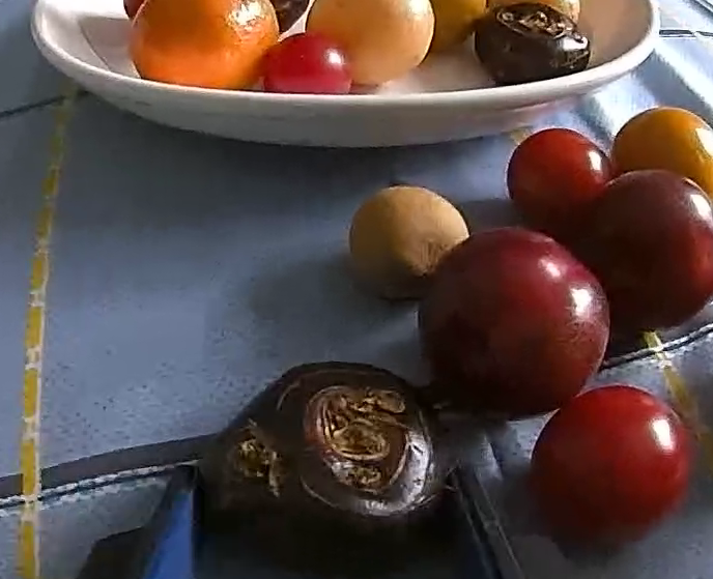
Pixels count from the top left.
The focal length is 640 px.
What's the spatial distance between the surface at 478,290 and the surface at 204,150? 11.6 centimeters.
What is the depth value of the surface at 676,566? 11.5 centimeters.
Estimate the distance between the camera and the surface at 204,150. 20.1 centimeters.
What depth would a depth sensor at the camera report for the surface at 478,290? 12.2 centimeters.
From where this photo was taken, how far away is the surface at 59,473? 12.6 centimeters.
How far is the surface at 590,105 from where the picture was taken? 22.5 centimeters.
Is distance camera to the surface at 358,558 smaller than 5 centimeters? No.
